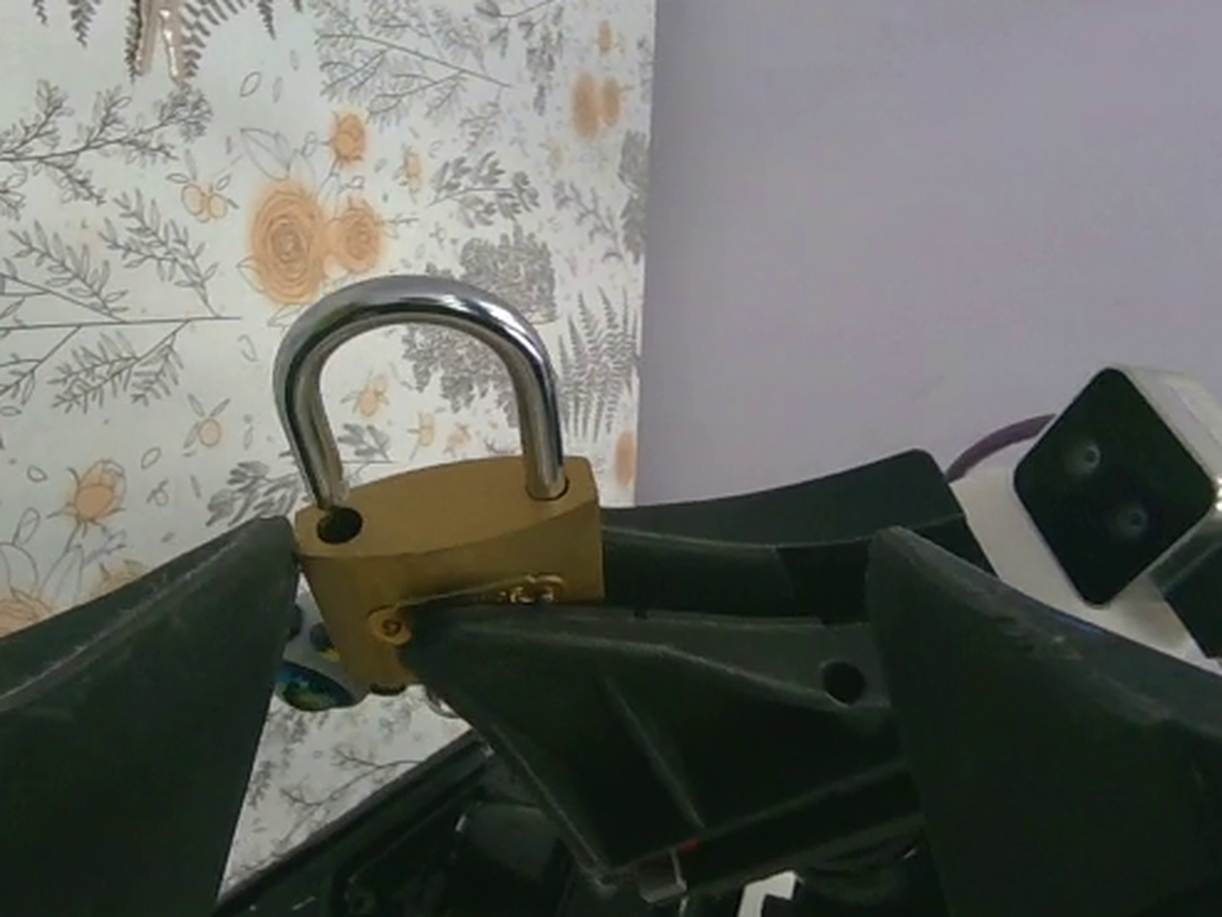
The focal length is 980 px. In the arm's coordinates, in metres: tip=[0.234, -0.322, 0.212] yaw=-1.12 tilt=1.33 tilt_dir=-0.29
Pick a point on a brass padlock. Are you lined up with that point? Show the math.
Brass padlock: pixel (499, 529)
Where the gripper would land if it went straight down: (541, 547)
Offset right in the picture ≈ -0.004 m
Offset up in the picture ≈ 0.003 m
Picture right, in the arm's axes = (cos(yaw), sin(yaw)) = (cos(-1.12), sin(-1.12)) = (0.436, -0.900)
Picture up, in the arm's axes = (-sin(yaw), cos(yaw)) = (0.900, 0.436)
Move = offset right × picture right + offset up × picture up = -0.004 × (0.436, -0.900) + 0.003 × (0.900, 0.436) = (0.001, 0.005) m
Target = tip + move = (0.234, -0.322) + (0.001, 0.005) = (0.235, -0.317) m
Distance to move = √(0.001² + 0.005²) = 0.005 m
Lined up (within 0.02 m)? 0.005 < 0.02, so yes
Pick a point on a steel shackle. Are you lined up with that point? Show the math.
Steel shackle: pixel (385, 301)
Where the gripper would land if it went straight down: (541, 547)
Offset right in the picture ≈ -0.028 m
Offset up in the picture ≈ 0.037 m
Picture right, in the arm's axes = (cos(yaw), sin(yaw)) = (cos(-1.12), sin(-1.12)) = (0.436, -0.900)
Picture up, in the arm's axes = (-sin(yaw), cos(yaw)) = (0.900, 0.436)
Move = offset right × picture right + offset up × picture up = -0.028 × (0.436, -0.900) + 0.037 × (0.900, 0.436) = (0.021, 0.041) m
Target = tip + move = (0.234, -0.322) + (0.021, 0.041) = (0.255, -0.281) m
Distance to move = √(0.021² + 0.041²) = 0.046 m
Lined up (within 0.02 m)? 0.046 ≥ 0.02, so no
